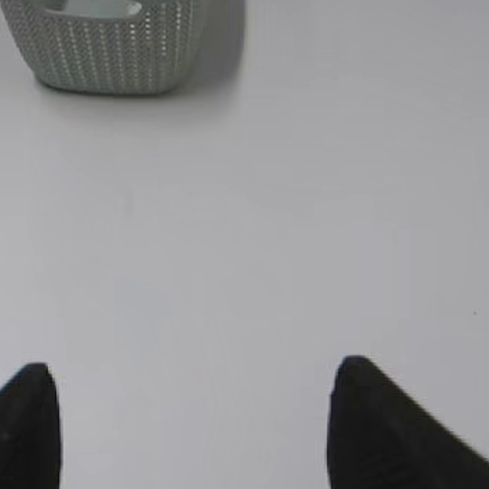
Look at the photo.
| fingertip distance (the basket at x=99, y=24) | 39.2 cm |
